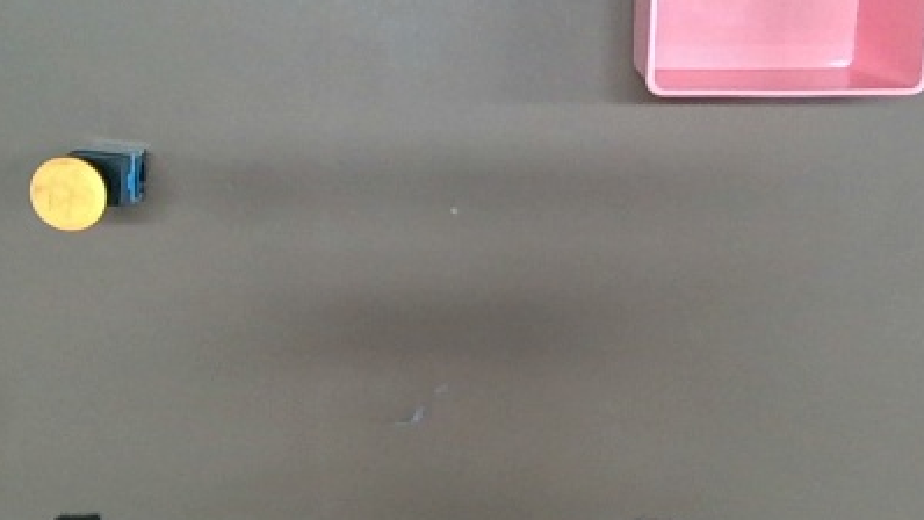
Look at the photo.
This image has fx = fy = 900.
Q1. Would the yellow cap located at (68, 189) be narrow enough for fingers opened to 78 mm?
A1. Yes

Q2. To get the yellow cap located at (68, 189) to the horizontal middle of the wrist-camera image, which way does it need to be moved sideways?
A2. Right

